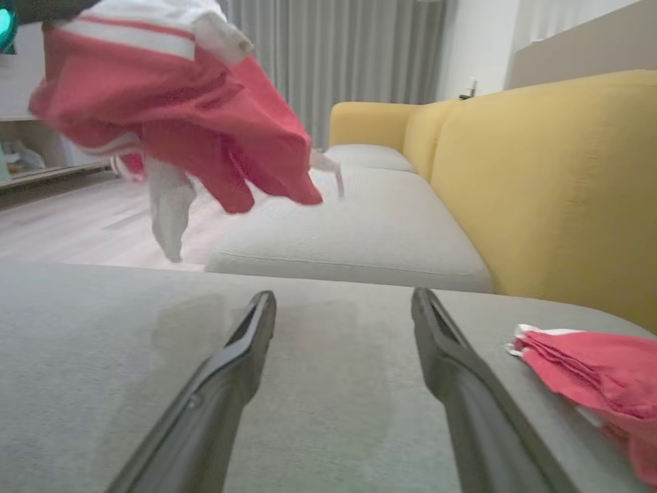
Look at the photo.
How far does the spot at pixel (395, 396) lie from the point of view of this shot? (in mm) Answer: 249
camera to the spot at pixel (107, 251) distance pls
(in mm) Answer: 1439
How far is the spot at pixel (321, 53) beyond the spot at pixel (532, 339) as seen from the camera? (in mm) Answer: 3049
Okay, the spot at pixel (584, 133) versus the spot at pixel (384, 237): which one's closer to the camera? Answer: spot at pixel (584, 133)
So how far away from us is the spot at pixel (369, 360) in this picture? (in mm) Answer: 286
